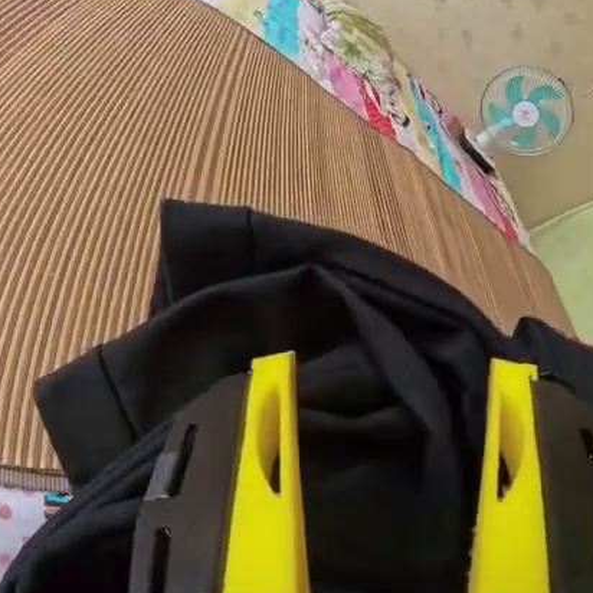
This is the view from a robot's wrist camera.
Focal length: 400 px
Query: How far does pixel [449, 65] lie from the point of view of this shot?
Result: Depth: 154 cm.
Query: need distance pixel [507, 134] to pixel [513, 45]
Result: roughly 42 cm
Query: Report the depth value at pixel [500, 36].
Result: 140 cm from the camera.
Query: Please give distance of pixel [500, 36] from pixel [469, 65].
Result: Estimated: 19 cm.
Query: Along the viewing direction, how far away is pixel [531, 33]?
Result: Approximately 136 cm.
Query: how far away is pixel [449, 65] from pixel [531, 33]
Result: Somewhere around 39 cm.
